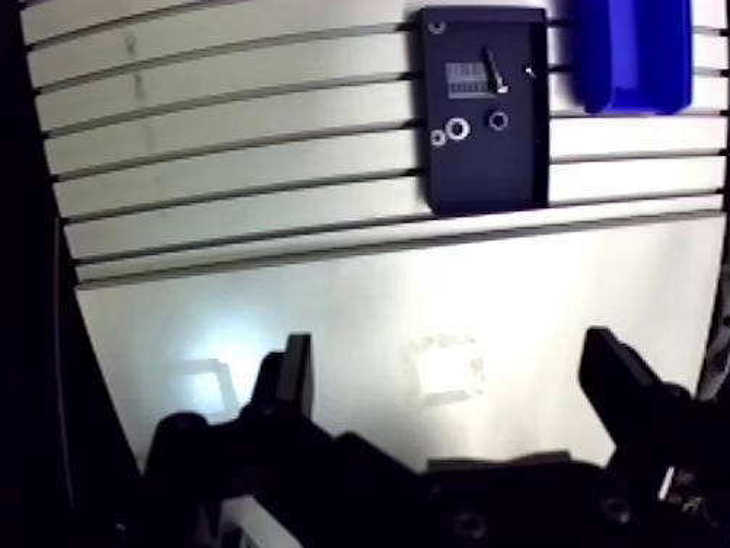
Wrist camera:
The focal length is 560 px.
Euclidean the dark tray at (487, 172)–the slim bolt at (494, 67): 111 millimeters
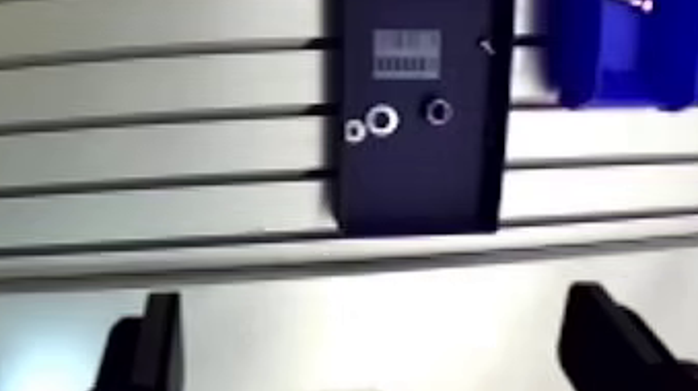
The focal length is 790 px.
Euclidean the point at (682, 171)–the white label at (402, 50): 287 millimeters
